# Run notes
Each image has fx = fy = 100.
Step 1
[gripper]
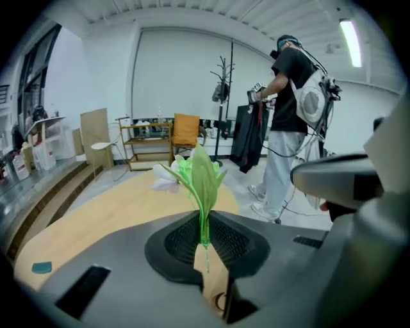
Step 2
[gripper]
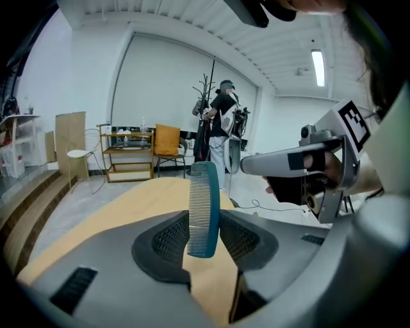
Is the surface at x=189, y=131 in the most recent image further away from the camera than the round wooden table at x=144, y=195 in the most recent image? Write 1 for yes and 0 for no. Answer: 1
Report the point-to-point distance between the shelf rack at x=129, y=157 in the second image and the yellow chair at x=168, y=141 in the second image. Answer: Around 0.71 m
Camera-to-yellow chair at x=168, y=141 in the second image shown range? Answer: Around 1.41 m
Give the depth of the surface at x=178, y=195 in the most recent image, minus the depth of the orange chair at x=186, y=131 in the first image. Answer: -0.93 m
